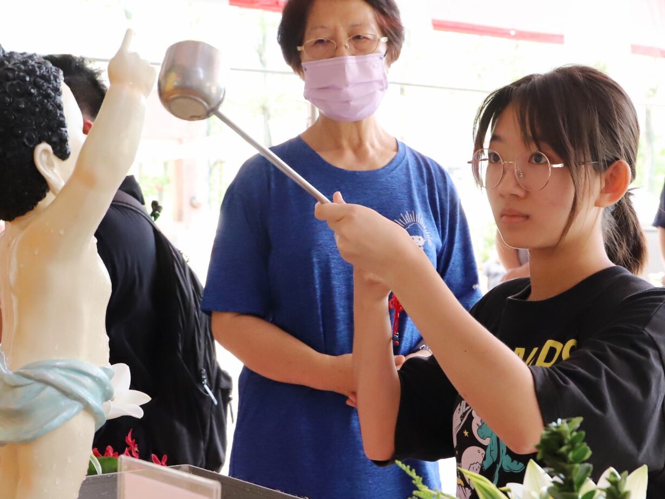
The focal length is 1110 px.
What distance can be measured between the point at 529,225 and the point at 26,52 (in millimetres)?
499

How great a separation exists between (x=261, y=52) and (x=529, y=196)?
4992 mm

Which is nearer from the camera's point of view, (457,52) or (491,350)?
(491,350)

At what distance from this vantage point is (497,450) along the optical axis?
1129 mm

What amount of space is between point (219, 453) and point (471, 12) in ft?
12.0

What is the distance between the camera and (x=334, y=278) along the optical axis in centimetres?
155

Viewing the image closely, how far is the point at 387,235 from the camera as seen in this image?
0.94m

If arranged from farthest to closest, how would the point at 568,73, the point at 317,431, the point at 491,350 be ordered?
1. the point at 317,431
2. the point at 568,73
3. the point at 491,350

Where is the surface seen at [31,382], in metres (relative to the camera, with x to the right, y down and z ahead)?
(-0.26, 0.12, 0.97)

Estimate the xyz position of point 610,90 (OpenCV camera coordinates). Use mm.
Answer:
(281, -161, 1123)

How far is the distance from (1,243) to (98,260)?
0.09 m

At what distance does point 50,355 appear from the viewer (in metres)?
0.99

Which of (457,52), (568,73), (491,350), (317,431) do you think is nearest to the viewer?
(491,350)

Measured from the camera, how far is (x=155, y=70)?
0.98 meters

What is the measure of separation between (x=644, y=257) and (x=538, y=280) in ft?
0.59

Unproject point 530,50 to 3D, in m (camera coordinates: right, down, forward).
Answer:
(1.67, -1.67, 9.41)

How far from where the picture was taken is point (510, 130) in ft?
3.67

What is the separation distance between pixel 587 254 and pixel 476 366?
0.29 meters

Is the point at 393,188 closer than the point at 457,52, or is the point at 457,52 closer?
the point at 393,188

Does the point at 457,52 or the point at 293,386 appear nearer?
the point at 293,386

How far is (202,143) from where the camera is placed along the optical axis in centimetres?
614

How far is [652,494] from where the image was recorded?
1.08 metres

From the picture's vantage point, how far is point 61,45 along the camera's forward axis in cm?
492
